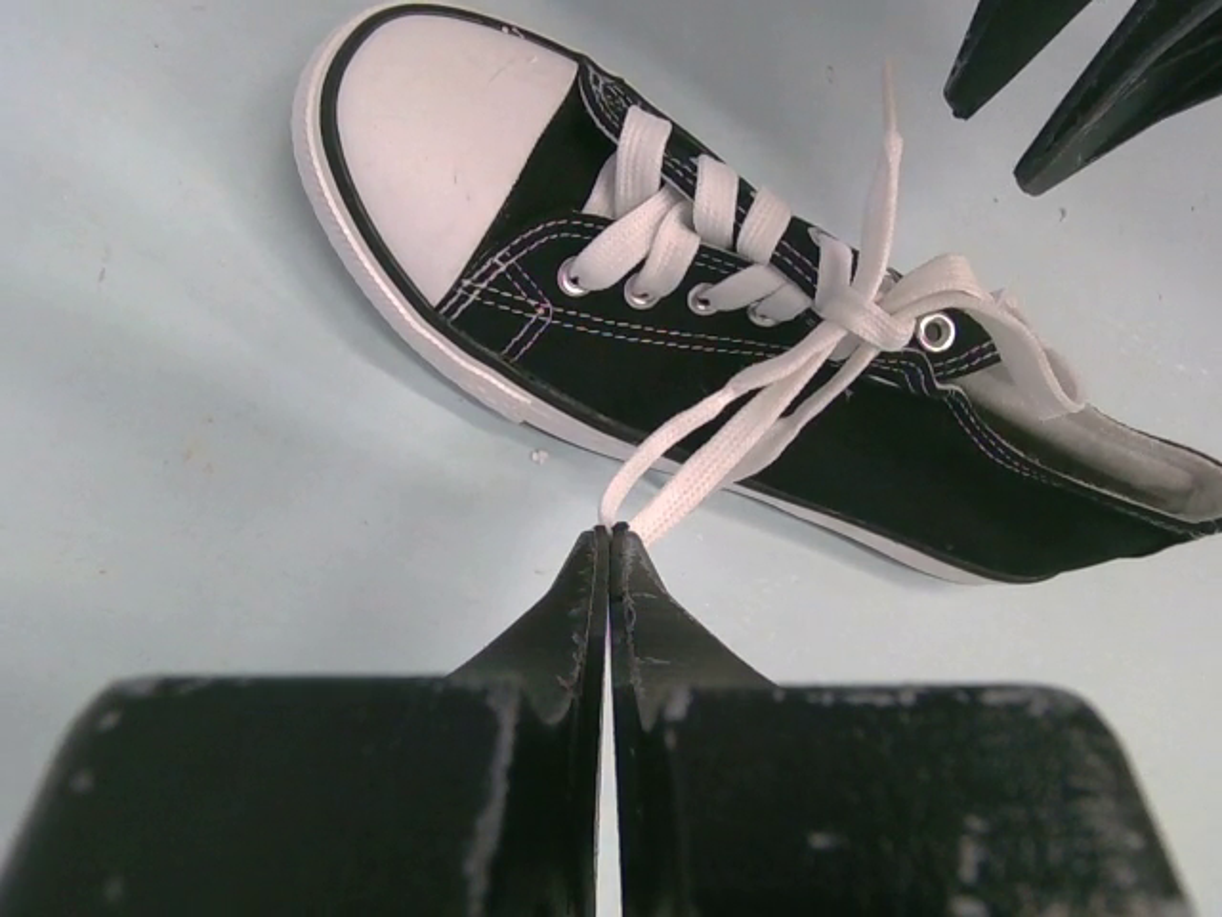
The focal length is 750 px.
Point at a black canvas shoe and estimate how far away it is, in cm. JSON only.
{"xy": [562, 249], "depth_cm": 17.8}
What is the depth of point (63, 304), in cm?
18.9
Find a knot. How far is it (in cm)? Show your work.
Pixel: (846, 306)
Edge pixels: (827, 298), (908, 342)
Size in pixels = sqrt((908 - 827)^2 + (342 - 298)^2) = 92 px
Actual size ≈ 1.9 cm
Distance = focal length * actual size / size in pixels = 750 * 1.9 / 92 = 15.5 cm
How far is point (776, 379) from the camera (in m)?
0.157
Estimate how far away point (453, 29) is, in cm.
17.4
